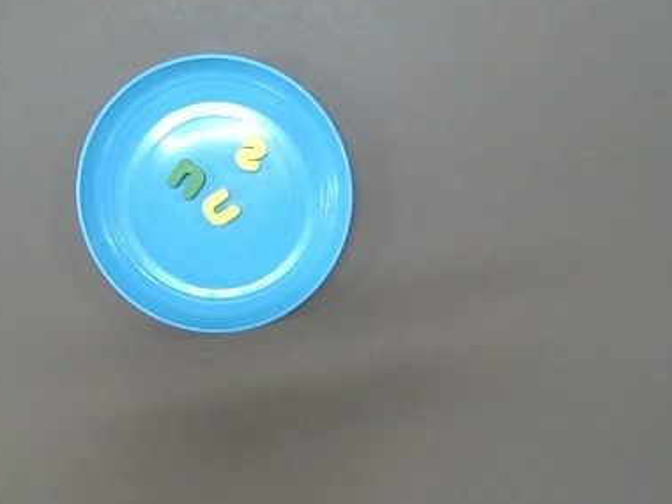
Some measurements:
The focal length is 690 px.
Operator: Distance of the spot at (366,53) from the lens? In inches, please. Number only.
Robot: 19.9
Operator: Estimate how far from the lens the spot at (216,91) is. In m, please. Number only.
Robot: 0.490
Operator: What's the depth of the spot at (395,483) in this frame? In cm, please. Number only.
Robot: 55.1
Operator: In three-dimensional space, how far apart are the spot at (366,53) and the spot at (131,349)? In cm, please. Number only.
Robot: 28.3
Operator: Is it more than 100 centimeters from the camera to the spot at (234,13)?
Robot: Nope
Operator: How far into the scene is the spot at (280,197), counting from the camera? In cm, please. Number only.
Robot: 50.6
